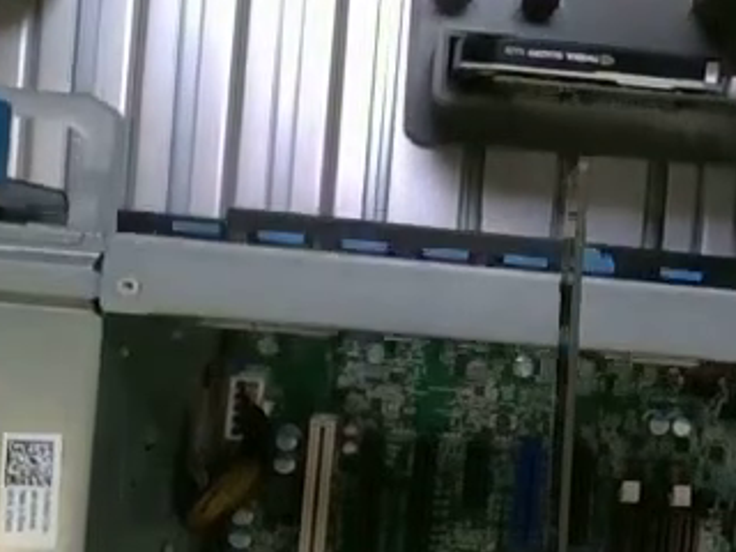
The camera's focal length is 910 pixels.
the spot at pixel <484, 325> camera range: 20.5 cm
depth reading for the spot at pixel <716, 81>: 29.7 cm
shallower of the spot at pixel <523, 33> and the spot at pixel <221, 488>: the spot at pixel <221, 488>
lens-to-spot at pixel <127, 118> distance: 37.6 cm
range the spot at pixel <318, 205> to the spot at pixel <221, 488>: 13.1 cm
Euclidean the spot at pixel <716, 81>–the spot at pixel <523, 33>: 9.5 cm
